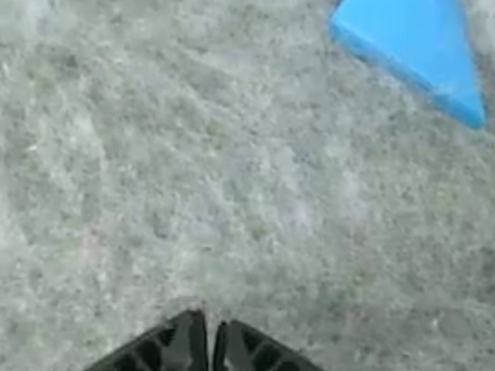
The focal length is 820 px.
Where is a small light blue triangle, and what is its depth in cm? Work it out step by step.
Location: (419, 15)
Edges: (333, 32), (461, 3)
Size in the image = √((461 − 333)² + (32 − 3)²) = 131 px
Physical size ≈ 2.7 cm
Distance from the camera = focal length × physical size ÷ size in the image = 820 × 2.7 ÷ 131 = 16.9 cm
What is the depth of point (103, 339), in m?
0.147
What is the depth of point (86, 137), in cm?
15.1
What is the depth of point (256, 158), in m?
0.156
